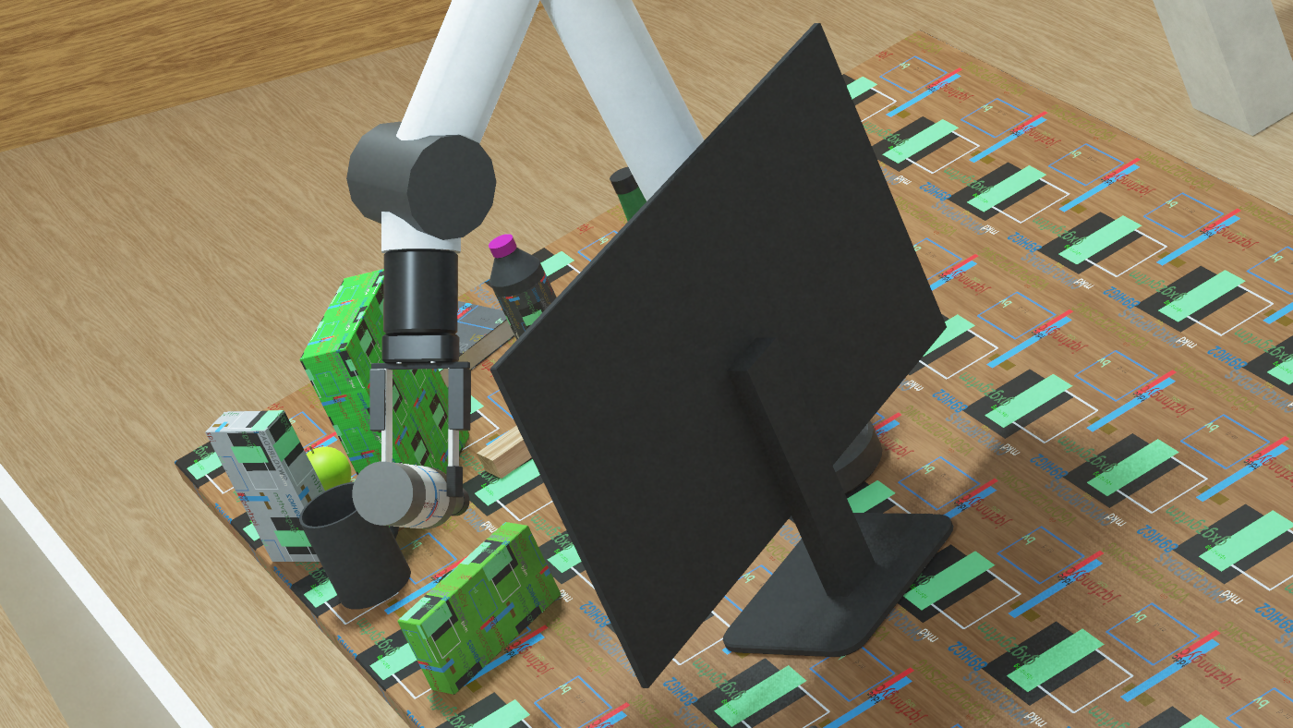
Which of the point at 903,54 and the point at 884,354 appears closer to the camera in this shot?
the point at 884,354

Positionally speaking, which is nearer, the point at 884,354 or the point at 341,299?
the point at 884,354

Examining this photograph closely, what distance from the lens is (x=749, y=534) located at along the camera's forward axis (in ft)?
13.046

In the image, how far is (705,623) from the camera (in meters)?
4.135

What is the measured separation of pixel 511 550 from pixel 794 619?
0.345 meters

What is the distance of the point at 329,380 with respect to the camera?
4.478 metres

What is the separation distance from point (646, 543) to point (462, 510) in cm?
30.9

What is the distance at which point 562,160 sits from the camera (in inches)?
300.50

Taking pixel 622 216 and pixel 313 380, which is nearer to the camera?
pixel 313 380

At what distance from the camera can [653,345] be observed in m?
3.868

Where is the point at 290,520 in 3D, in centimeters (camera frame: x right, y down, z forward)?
(-39.0, 17.1, 454.7)

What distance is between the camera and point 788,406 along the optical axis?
13.063 ft

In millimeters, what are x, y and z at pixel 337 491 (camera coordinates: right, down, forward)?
(-332, 136, 4457)

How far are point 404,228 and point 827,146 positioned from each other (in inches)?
16.83

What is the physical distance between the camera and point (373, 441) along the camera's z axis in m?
4.509

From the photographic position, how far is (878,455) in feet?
13.999

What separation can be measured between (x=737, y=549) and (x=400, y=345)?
380 mm

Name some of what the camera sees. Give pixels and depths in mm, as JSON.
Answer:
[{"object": "bottle", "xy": [405, 496], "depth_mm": 3893}, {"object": "mug", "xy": [354, 550], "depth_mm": 4401}]
